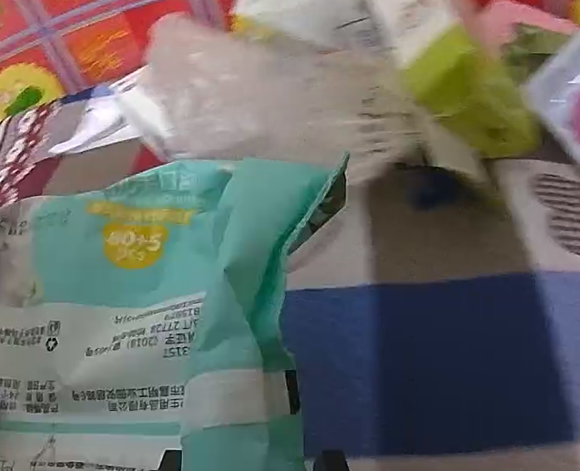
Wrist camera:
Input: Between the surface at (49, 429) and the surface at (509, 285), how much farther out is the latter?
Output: 73 mm
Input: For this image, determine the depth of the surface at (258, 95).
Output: 271 mm
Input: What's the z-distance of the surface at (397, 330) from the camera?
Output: 204 mm
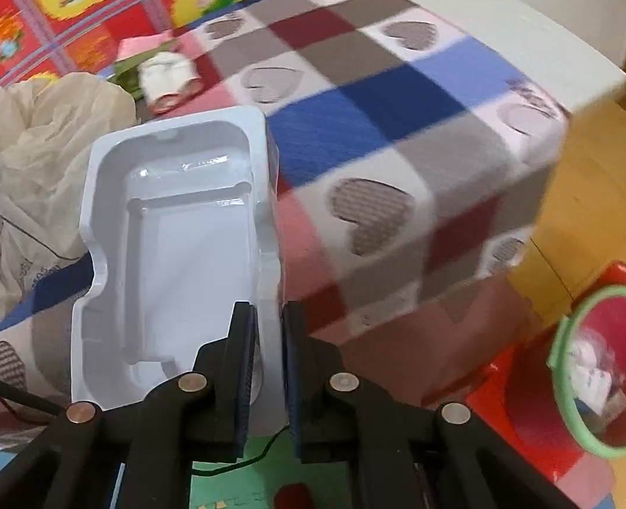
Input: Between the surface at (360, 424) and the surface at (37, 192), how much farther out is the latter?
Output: 65 mm
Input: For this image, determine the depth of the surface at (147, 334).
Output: 132 mm
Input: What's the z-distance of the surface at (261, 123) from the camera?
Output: 119 mm
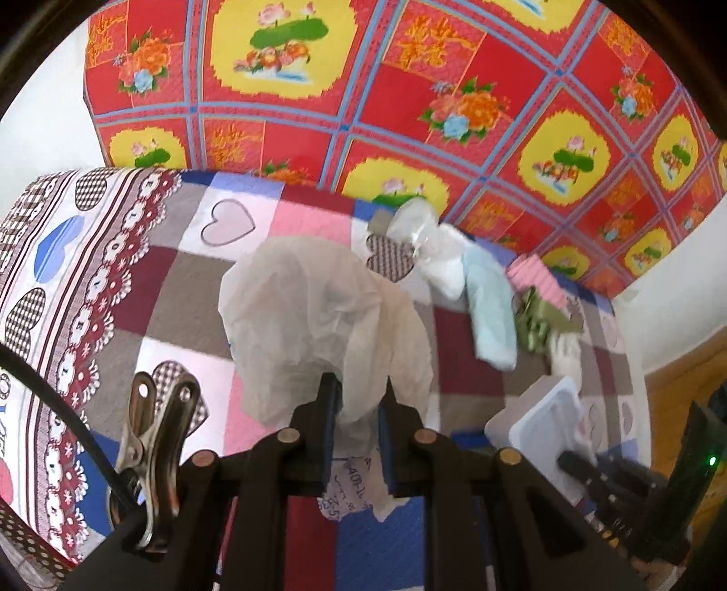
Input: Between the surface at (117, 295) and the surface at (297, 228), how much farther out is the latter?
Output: 76 mm
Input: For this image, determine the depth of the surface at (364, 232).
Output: 256 mm
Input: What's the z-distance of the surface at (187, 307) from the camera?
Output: 179 mm
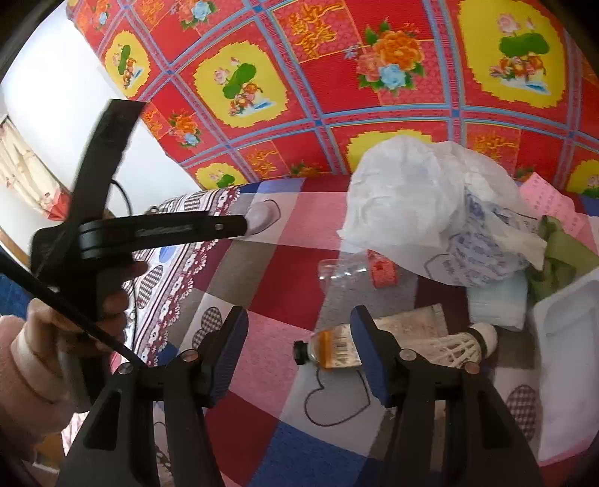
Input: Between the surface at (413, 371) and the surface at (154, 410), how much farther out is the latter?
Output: 117 mm
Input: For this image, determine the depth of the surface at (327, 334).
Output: 161 mm
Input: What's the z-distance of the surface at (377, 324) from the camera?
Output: 159 mm
